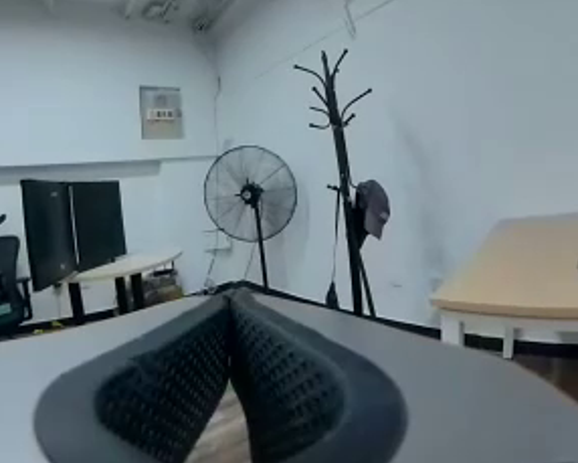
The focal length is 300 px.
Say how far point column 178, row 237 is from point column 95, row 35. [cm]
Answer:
243.9 cm.
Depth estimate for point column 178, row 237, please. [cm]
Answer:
329.5 cm.
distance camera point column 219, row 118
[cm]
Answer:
349.6 cm.
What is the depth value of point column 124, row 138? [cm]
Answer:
275.3 cm.
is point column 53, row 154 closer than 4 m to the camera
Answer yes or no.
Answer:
Yes.
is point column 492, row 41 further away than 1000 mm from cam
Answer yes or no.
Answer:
Yes.
